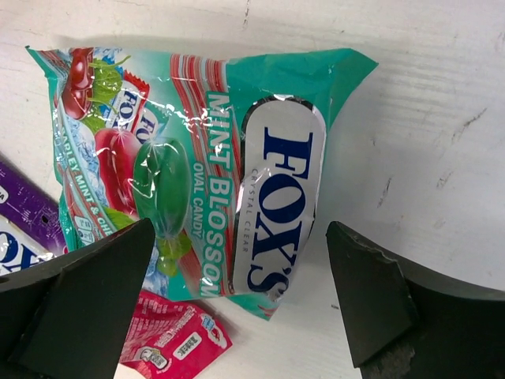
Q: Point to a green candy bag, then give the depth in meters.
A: (197,181), 0.14 metres
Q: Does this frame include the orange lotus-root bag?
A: No.
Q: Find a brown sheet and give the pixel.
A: I can't answer that: there isn't a brown sheet in the photo.
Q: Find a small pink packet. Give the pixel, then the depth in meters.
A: (170,335), 0.21 metres
